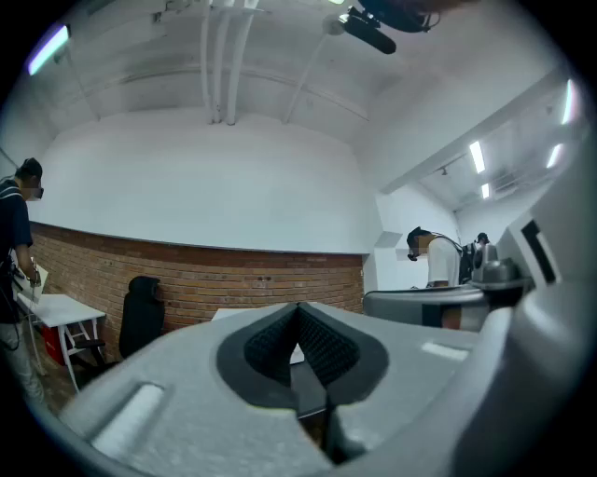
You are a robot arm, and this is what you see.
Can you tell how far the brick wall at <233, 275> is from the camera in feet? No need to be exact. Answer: 3 feet
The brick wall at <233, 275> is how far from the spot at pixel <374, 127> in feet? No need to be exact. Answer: 8 feet
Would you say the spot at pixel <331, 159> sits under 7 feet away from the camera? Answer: Yep
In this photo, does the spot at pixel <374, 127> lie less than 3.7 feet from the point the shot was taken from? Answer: Nope
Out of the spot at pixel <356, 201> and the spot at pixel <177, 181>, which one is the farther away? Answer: The spot at pixel <356, 201>
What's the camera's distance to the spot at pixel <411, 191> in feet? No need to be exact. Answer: 8 feet
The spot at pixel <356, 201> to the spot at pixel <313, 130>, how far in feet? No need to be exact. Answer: 4 feet
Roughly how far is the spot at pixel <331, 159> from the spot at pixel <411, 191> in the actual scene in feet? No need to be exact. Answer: 7 feet
